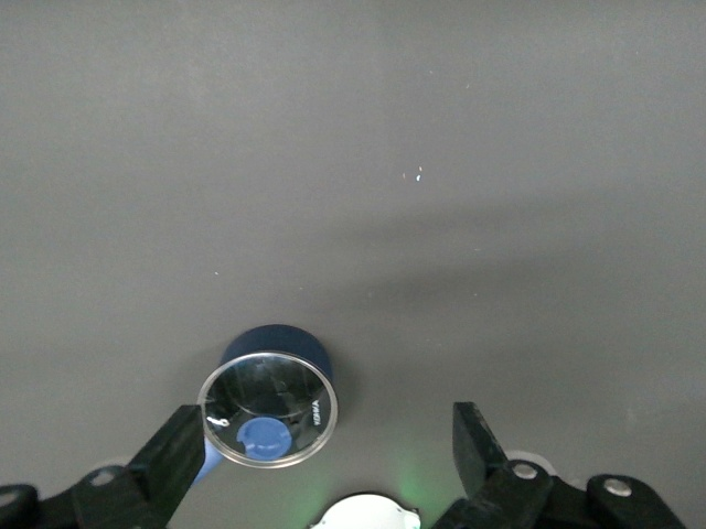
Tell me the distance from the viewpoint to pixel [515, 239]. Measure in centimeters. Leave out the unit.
57.4
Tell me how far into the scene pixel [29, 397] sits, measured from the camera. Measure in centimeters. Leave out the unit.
59.0
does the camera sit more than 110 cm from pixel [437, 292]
no
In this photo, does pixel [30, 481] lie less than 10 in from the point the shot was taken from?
no
